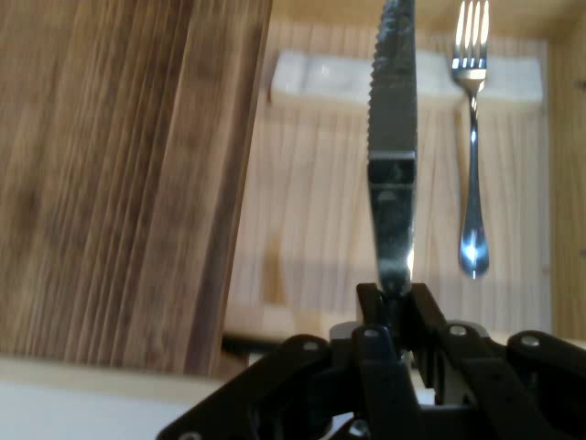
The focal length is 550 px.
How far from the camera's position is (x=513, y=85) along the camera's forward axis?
0.445 metres

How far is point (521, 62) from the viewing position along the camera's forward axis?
45.3 centimetres

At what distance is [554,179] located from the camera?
0.435m

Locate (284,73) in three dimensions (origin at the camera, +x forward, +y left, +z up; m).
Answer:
(0.458, 0.008, 0.120)

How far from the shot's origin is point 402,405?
0.331 ft

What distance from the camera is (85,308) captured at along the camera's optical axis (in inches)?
12.44

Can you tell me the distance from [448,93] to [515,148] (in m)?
0.070

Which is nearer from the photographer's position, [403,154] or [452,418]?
[452,418]

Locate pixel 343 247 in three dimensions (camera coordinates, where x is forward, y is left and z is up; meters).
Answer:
(0.433, -0.039, -0.022)

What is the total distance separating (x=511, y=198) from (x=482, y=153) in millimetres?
42

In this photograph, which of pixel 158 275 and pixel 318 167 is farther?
pixel 318 167

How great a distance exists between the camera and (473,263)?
16.53 inches

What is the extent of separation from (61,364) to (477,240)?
0.298 m

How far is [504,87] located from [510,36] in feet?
0.191

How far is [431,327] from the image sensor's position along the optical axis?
0.475 ft

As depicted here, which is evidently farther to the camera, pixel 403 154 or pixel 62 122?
pixel 62 122

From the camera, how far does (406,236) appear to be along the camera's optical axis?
161 mm

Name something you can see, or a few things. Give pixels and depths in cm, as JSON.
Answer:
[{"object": "serrated knife", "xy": [393, 156], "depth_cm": 14.7}, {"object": "open drawer", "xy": [348, 230], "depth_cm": 43.8}, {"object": "fork", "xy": [472, 137], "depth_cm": 44.9}]
